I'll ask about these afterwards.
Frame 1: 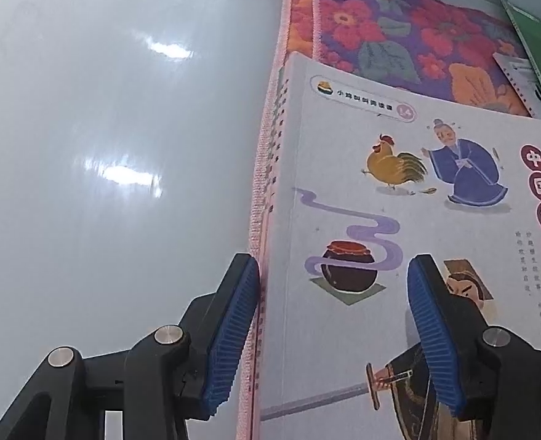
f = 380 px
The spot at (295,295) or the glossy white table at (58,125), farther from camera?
The glossy white table at (58,125)
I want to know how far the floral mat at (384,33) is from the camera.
Approx. 0.261 m
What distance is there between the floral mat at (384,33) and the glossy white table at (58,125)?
Approx. 0.246 m
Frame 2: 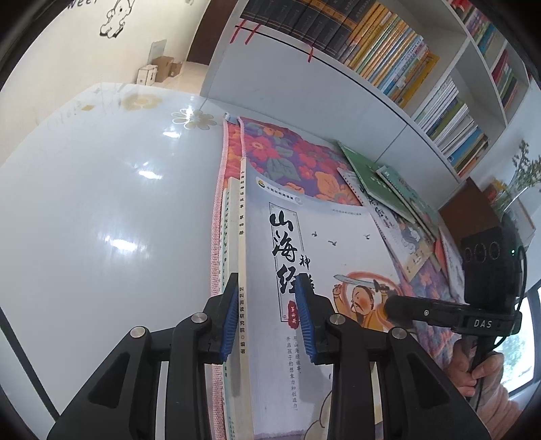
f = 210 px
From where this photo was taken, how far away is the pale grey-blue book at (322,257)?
Approx. 0.160 m
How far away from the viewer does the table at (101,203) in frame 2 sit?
Approx. 0.145 m
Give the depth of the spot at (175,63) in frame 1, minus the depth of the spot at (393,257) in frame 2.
-0.036 m
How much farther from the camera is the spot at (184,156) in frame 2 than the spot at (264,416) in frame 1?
0.118 m
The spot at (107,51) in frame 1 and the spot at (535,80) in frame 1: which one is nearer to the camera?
The spot at (107,51) in frame 1
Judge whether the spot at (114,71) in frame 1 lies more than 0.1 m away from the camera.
Yep
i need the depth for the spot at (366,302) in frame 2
Approx. 0.155 m
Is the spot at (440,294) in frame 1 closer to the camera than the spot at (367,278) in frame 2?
Yep
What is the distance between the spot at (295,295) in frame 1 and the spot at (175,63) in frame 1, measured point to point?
Approx. 0.183 m
